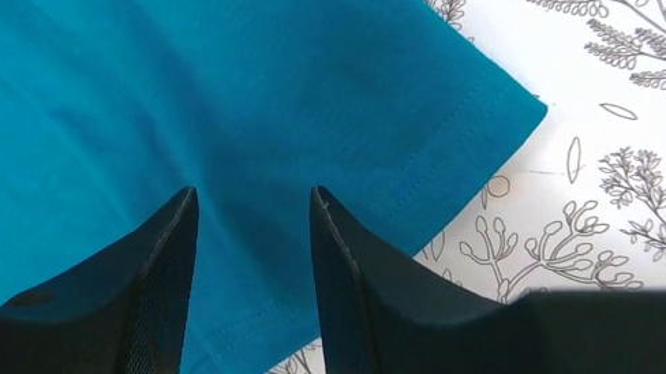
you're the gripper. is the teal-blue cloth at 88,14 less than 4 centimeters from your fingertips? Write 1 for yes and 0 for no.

0

